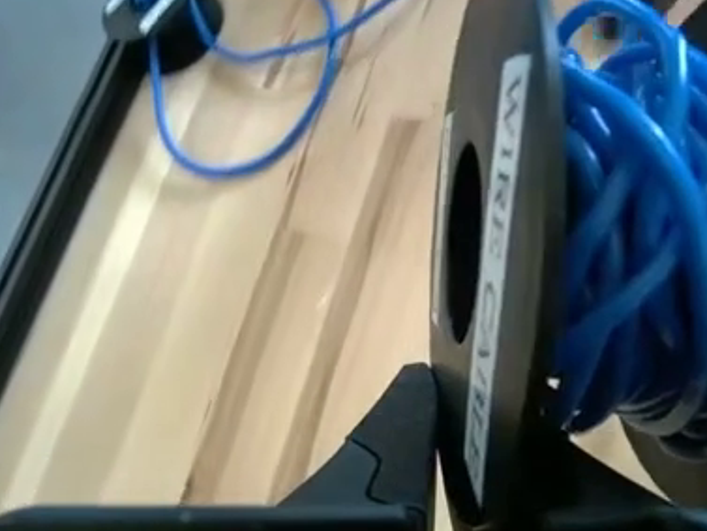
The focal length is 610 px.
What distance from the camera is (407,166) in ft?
0.995

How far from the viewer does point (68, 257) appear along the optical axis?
370 millimetres

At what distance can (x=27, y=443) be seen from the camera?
0.324 meters

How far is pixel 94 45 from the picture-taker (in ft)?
6.776

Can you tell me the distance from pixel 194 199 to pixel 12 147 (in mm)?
1969

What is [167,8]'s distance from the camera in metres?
0.375

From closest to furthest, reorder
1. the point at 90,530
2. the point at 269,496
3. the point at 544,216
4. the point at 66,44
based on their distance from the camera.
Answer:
the point at 90,530 → the point at 544,216 → the point at 269,496 → the point at 66,44

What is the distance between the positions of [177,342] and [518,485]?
0.274 meters

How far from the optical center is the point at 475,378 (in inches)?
2.97

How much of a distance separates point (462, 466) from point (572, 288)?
1.14 inches

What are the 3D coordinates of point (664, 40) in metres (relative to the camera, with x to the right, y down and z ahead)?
(0.039, -0.028, 0.075)

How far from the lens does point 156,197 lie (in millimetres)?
362

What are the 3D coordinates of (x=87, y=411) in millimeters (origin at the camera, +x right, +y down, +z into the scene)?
(-139, 77, 318)

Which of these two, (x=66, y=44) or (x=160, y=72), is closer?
(x=160, y=72)

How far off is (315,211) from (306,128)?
2.12 inches

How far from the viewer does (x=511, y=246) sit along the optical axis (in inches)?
2.52

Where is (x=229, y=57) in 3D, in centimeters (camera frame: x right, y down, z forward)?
(-7.6, -12.8, 38.2)

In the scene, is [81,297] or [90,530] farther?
[81,297]

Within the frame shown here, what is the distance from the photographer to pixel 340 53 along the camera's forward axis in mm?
350

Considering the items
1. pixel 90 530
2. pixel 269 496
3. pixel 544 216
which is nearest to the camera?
pixel 90 530

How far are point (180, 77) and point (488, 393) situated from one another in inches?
14.76

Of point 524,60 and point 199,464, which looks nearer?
point 524,60
